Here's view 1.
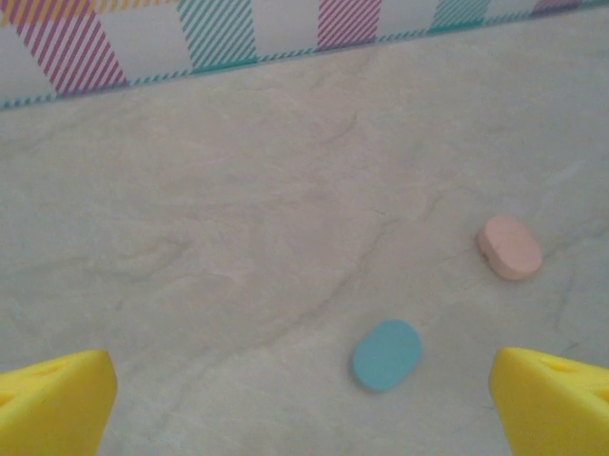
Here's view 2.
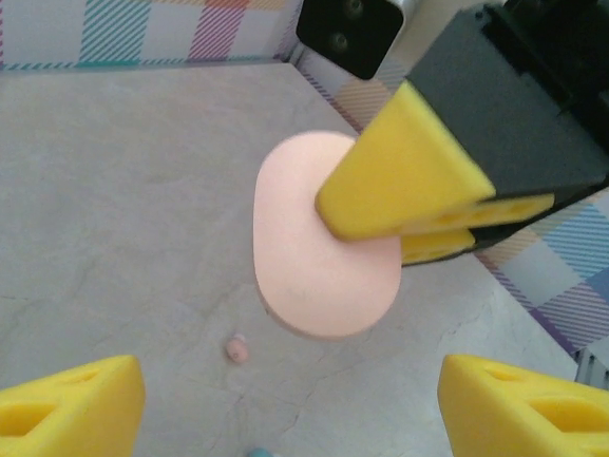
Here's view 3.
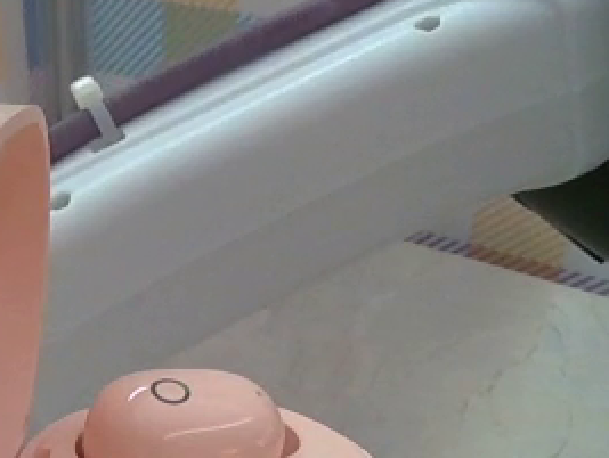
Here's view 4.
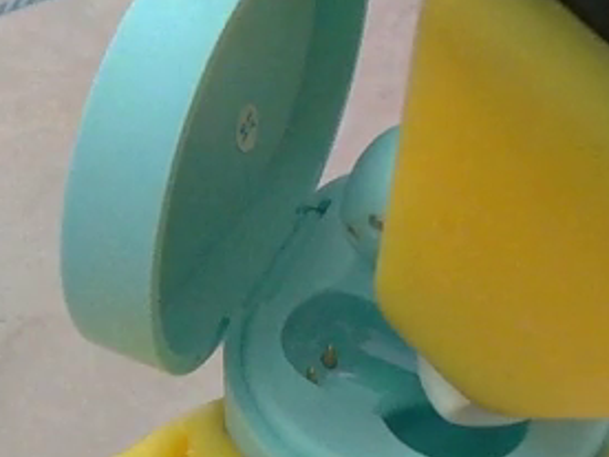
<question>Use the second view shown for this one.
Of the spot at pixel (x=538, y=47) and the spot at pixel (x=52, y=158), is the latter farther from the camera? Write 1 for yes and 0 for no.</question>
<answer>1</answer>
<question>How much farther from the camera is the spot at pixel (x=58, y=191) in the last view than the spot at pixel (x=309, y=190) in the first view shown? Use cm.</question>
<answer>11.3 cm</answer>
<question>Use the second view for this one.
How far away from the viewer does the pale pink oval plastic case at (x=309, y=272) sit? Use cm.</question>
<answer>10.6 cm</answer>
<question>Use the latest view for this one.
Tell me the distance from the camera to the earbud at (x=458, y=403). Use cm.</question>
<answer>7.1 cm</answer>
